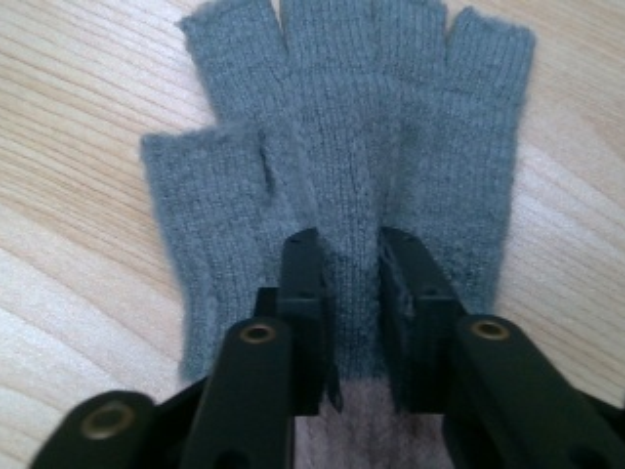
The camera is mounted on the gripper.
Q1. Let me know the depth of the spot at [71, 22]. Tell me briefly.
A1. The spot at [71, 22] sits 12.8 centimetres from the camera.

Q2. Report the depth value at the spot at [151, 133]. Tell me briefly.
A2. Relative to the camera, the spot at [151, 133] sits at a depth of 12.2 centimetres.

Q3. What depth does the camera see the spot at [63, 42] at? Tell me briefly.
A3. The spot at [63, 42] has a depth from the camera of 12.7 centimetres.

